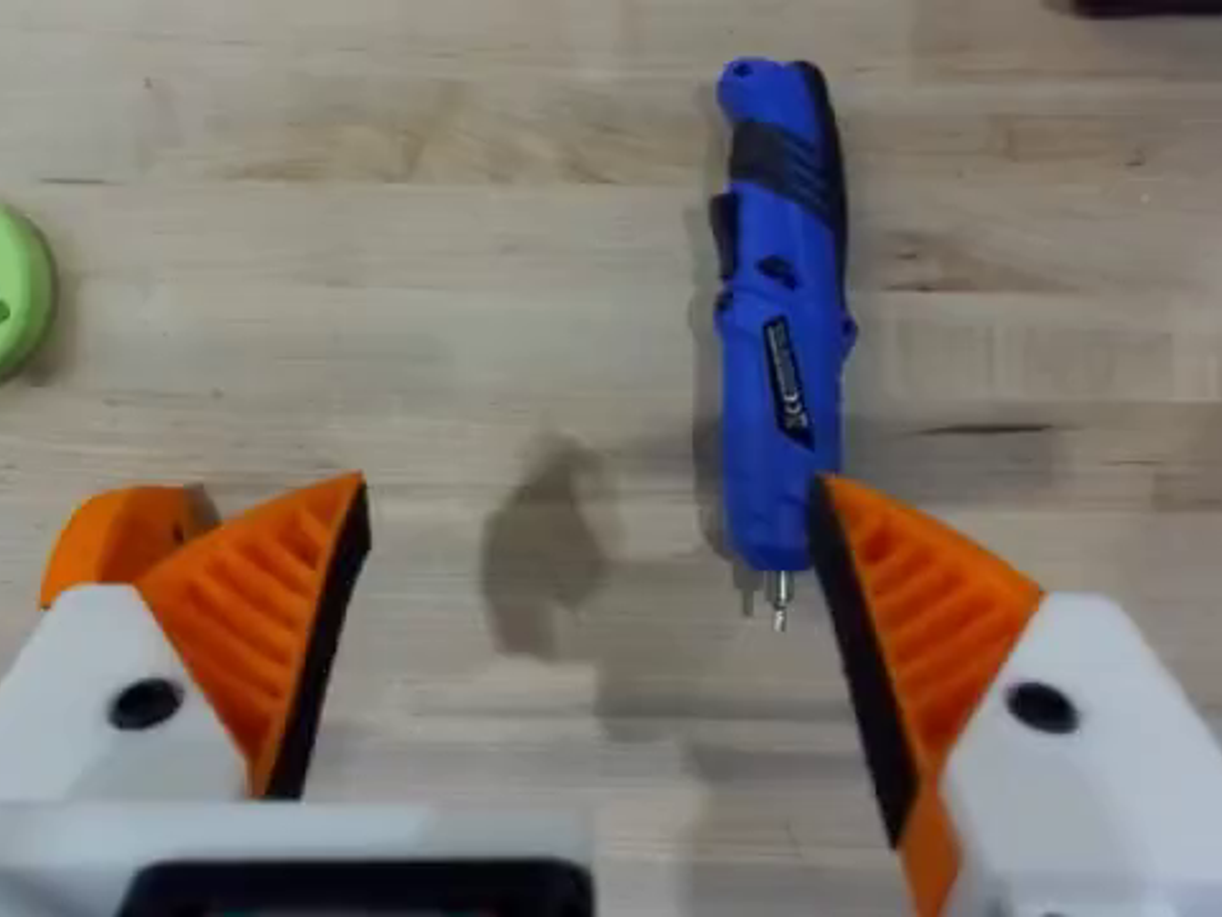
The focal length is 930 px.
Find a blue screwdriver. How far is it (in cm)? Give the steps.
Location: (782, 319)
Endpoints: (775, 63), (795, 572)
Span in pixels = sqrt((795 - 775)**2 + (572 - 63)**2) = 509 px
Real span ~ 20.0 cm
Depth = focal length * real span / span in pixels = 930 * 20.0 / 509 = 36.5 cm
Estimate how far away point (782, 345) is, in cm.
35.6
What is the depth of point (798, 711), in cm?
38.9
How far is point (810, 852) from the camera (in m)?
0.39
